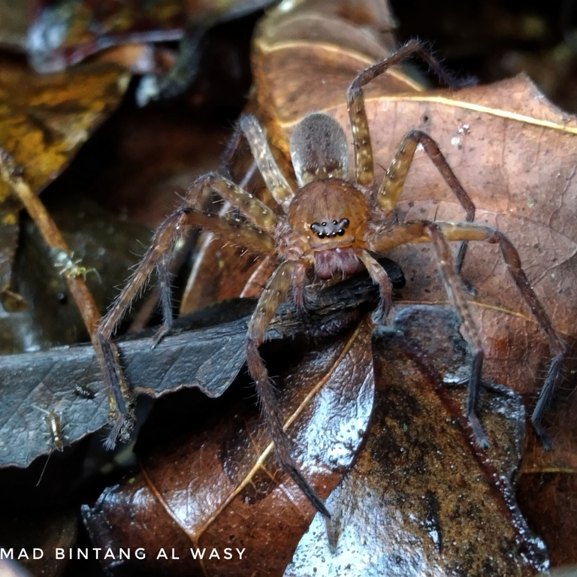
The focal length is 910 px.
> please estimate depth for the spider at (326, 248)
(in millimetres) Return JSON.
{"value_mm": 114}
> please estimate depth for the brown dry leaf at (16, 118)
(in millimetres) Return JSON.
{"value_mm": 125}
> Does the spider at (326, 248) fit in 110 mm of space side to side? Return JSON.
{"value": true}
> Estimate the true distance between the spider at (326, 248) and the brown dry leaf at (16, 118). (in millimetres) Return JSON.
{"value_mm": 47}
